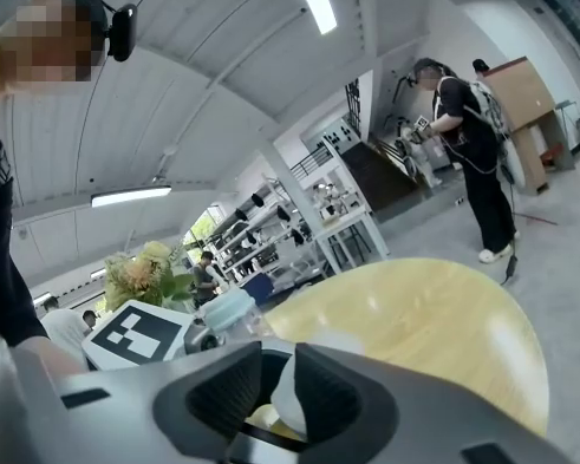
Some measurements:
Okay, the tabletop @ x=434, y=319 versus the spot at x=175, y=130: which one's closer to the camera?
the tabletop @ x=434, y=319
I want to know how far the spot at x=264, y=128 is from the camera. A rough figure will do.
3.1 m
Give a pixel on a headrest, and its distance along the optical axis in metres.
I'd need a view that shows the headrest, and this one doesn't.
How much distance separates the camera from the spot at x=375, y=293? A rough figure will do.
0.3 m
